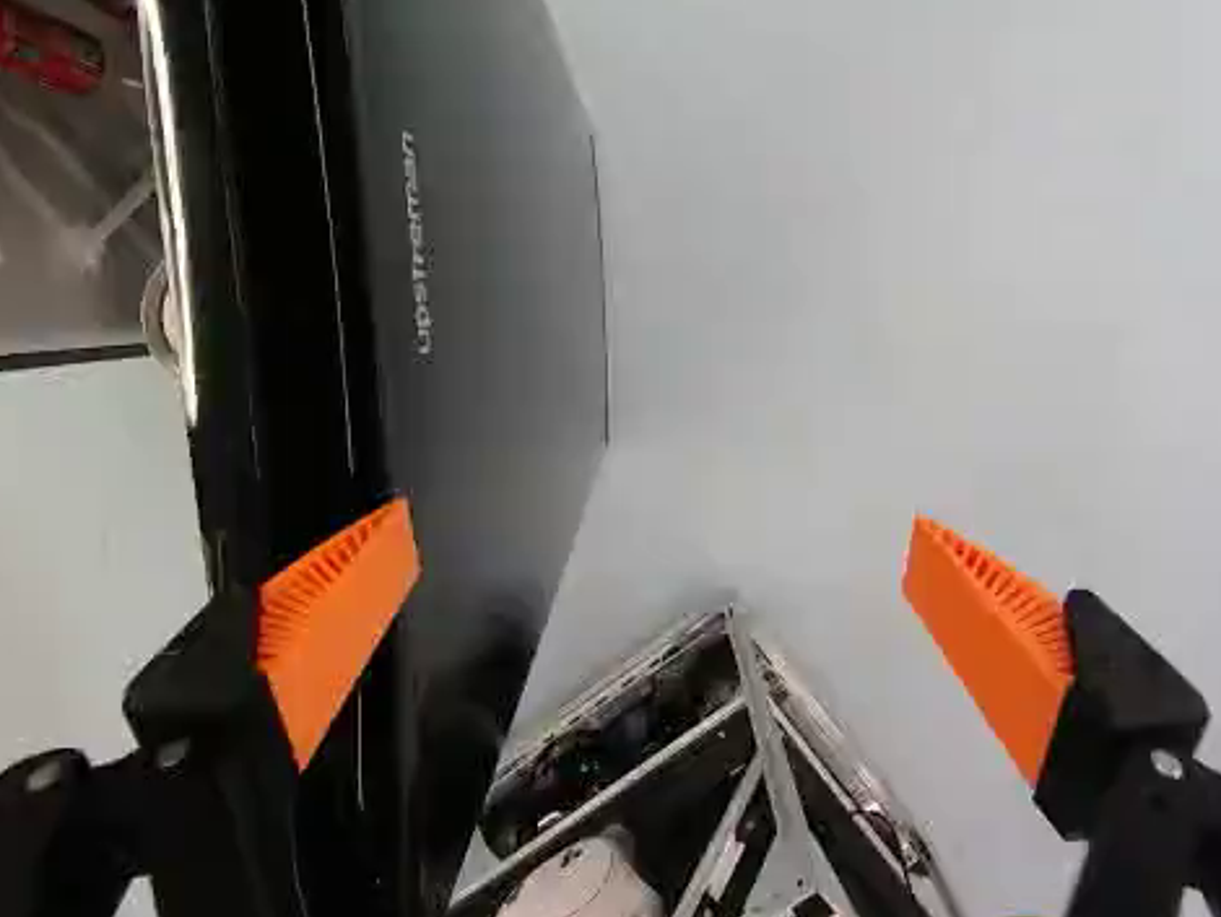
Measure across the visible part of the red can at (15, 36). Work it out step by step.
True span: about 4.7 cm
Opposite edges: (5, 68), (26, 6)
Span in the image = sqrt((26 - 5)^2 + (68 - 6)^2) = 65 px
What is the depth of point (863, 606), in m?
1.00
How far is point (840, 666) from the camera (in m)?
1.01
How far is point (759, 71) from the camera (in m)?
0.92
